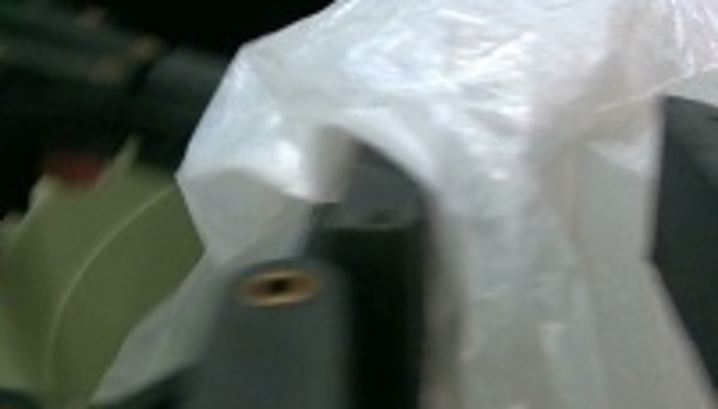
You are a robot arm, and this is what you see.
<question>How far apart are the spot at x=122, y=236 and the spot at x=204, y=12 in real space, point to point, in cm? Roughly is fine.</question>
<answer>121</answer>
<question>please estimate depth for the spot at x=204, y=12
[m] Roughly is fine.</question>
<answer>1.43</answer>
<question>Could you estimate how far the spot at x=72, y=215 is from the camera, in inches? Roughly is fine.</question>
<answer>11</answer>
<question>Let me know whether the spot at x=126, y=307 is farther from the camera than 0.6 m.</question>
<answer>No.</answer>
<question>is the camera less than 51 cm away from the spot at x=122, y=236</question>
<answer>Yes.</answer>
